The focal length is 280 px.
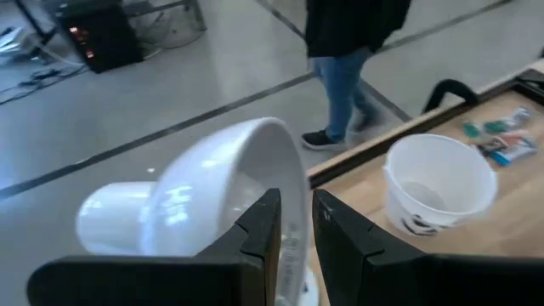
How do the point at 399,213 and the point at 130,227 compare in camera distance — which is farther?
the point at 399,213

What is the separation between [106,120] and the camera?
2.127m

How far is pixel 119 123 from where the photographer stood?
82.40 inches

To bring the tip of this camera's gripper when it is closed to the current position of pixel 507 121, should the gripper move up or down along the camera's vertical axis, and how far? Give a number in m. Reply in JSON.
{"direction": "up", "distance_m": 0.094}

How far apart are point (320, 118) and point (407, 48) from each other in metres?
1.212

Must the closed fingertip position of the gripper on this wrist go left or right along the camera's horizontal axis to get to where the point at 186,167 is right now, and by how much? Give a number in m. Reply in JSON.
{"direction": "left", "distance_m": 0.051}

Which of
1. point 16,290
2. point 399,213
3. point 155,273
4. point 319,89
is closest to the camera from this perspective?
point 155,273

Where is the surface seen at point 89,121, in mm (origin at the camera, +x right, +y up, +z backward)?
(-1441, 268, -2135)

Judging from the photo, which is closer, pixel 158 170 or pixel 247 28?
pixel 158 170

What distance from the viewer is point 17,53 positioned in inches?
108.00

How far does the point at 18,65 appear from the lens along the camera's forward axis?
9.058 ft

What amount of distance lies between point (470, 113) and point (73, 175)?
2.134 m

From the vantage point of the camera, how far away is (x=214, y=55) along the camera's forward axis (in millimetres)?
2626

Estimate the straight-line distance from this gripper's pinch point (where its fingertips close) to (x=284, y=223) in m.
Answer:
0.110

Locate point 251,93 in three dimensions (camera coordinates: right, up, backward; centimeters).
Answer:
(-18.0, 49.7, -219.9)

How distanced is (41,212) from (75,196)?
194 millimetres

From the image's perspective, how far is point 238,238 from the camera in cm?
6.6

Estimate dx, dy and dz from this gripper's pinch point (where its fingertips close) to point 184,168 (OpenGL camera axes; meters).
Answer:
(-0.052, 0.013, -0.020)

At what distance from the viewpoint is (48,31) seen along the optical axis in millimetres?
2915

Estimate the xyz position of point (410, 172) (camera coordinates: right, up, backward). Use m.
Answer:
(0.255, -0.031, -0.509)

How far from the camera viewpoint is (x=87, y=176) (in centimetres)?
177.9

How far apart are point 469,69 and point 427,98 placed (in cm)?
55.8

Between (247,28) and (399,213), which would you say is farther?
(247,28)

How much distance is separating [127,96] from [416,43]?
2586 mm

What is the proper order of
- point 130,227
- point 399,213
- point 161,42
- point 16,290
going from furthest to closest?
point 161,42 > point 16,290 > point 399,213 > point 130,227

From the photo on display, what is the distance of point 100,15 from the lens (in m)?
2.272

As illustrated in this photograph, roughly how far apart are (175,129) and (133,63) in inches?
45.43
